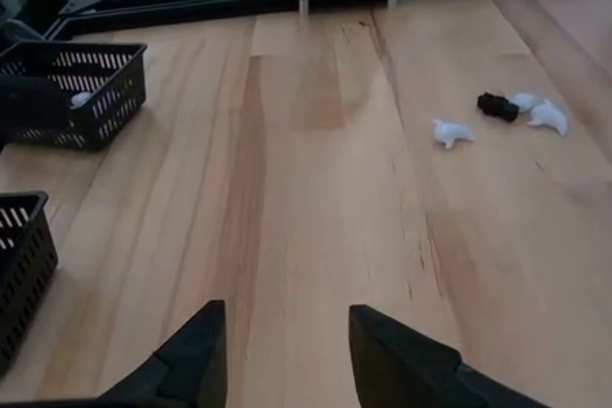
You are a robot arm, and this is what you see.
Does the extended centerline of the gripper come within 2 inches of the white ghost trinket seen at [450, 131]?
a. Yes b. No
b.
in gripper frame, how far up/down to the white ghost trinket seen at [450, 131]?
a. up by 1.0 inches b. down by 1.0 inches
a.
